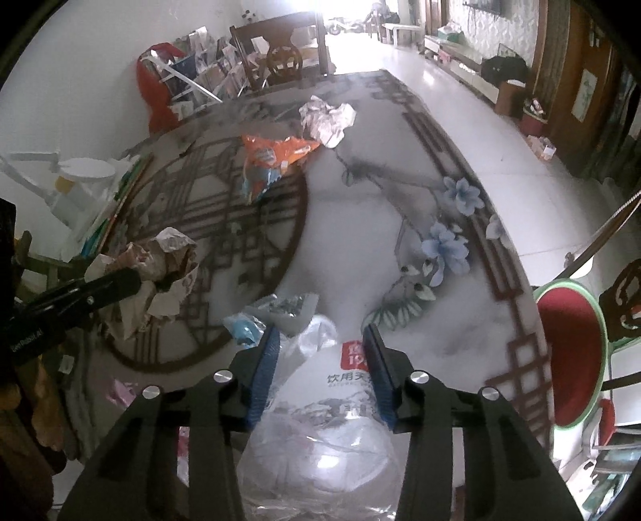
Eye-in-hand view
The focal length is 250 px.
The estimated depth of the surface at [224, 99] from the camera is 93 centimetres.
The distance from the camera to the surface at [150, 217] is 35 centimetres.
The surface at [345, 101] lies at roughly 41 centimetres from the camera.
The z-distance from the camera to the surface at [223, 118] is 47 centimetres.
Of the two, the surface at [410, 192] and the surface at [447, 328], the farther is the surface at [410, 192].
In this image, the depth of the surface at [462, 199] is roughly 26 centimetres.
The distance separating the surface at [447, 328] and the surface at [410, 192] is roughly 16 centimetres.
